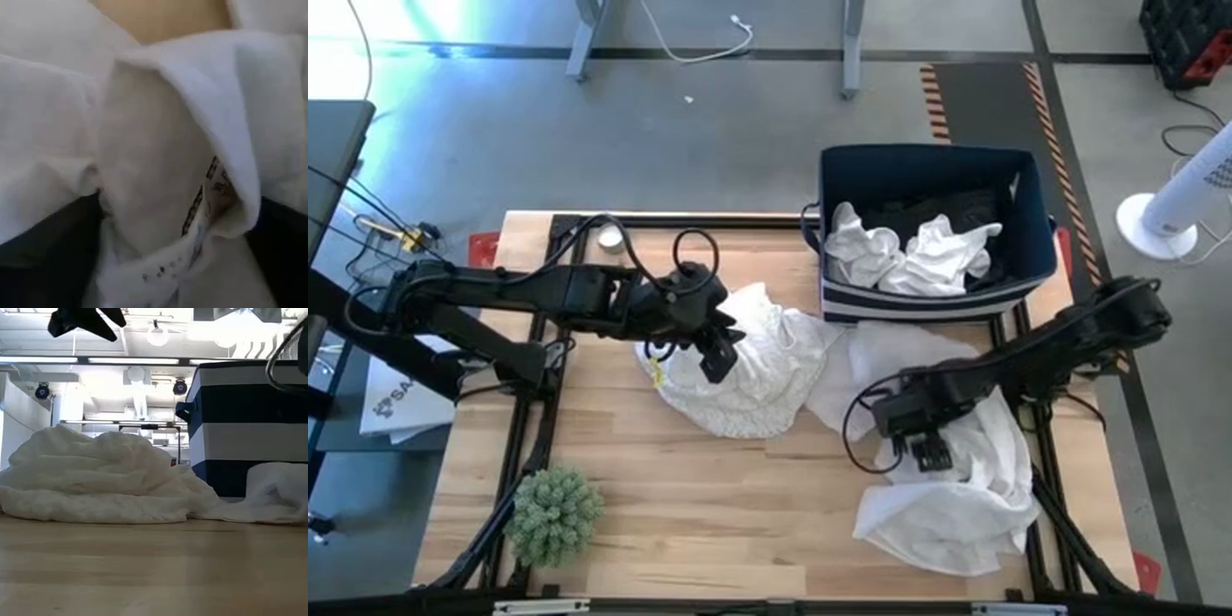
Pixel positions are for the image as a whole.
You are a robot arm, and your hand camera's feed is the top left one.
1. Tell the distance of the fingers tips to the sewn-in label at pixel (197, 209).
1.0 in
